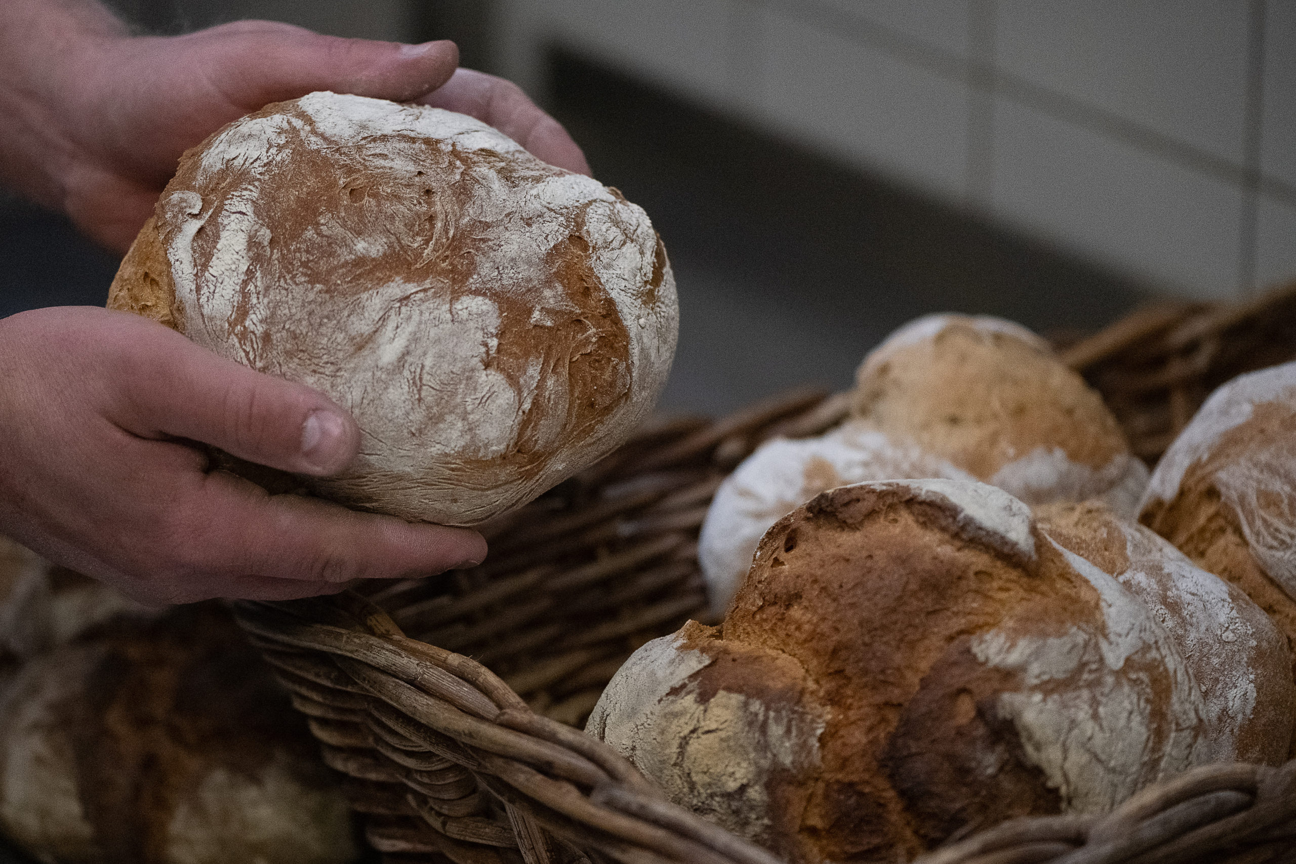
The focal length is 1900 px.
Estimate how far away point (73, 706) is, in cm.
77.2
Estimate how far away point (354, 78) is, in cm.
70.8
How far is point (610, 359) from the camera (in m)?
0.656
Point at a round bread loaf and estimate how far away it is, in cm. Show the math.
Pixel: (416, 294)
Edges: (167, 189), (657, 392)
Apparent span = sqrt((657 - 167)^2 + (392 - 189)^2) = 530 px
Real span ≈ 18.0 cm
Depth = focal length * real span / apparent span = 1900 * 18.0 / 530 = 64.5 cm
